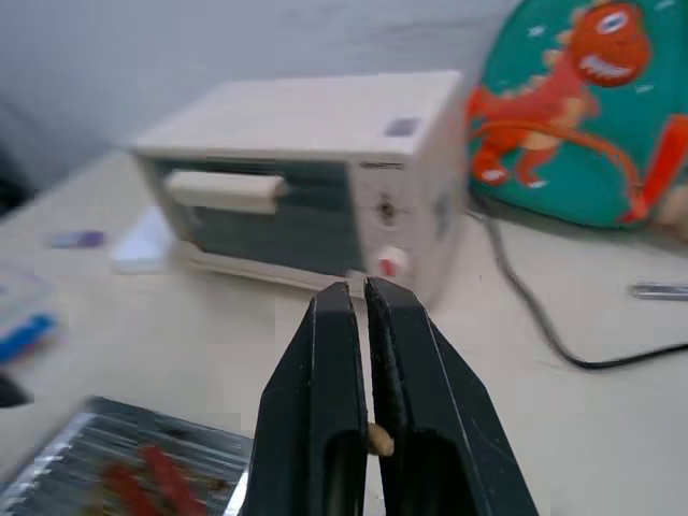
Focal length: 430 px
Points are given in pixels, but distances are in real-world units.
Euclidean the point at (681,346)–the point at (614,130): 21.4 cm
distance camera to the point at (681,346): 36.5 cm
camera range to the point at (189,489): 33.5 cm
